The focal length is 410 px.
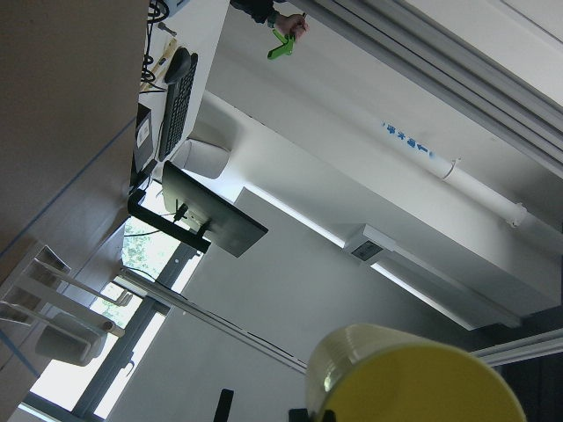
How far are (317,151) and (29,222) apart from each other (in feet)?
6.452

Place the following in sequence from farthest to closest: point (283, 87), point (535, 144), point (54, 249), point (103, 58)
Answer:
point (283, 87) > point (54, 249) > point (103, 58) > point (535, 144)

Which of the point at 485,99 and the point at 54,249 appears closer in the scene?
the point at 485,99

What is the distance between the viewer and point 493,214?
8.879ft

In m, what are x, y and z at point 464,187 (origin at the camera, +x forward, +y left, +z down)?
(2.604, -1.165, -0.163)

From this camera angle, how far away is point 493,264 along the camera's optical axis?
255.7cm

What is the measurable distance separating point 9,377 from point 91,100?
70.8 centimetres

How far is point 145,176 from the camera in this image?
1.230 m

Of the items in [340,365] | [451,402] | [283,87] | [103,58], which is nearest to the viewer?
[340,365]

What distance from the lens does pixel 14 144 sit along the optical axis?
1.508 ft

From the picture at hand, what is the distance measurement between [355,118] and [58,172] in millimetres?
2157

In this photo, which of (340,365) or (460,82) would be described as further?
(460,82)

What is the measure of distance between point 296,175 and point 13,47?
2.284 metres

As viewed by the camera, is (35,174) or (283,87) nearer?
(35,174)

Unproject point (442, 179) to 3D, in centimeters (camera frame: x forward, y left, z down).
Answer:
(262.6, -103.3, -21.6)

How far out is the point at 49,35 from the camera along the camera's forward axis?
1.358 ft

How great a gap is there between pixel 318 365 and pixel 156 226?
109.1 cm

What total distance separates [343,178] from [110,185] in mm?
1797

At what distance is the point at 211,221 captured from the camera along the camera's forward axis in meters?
1.209

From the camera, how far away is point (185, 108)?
4.662 ft

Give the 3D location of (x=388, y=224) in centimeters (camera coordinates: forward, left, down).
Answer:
(265.9, -69.2, 7.3)

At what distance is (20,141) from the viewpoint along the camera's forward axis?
469 millimetres

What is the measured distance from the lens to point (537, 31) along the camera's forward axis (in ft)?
6.988
